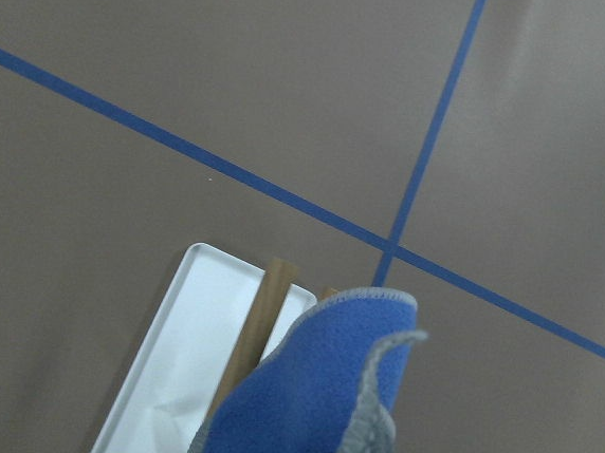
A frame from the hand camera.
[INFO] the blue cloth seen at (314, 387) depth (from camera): 139 millimeters
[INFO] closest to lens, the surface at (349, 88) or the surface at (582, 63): the surface at (349, 88)
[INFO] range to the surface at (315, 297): 390 millimeters
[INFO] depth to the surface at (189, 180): 365 millimeters
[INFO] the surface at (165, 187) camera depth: 359 millimeters
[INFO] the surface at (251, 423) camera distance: 146 millimeters
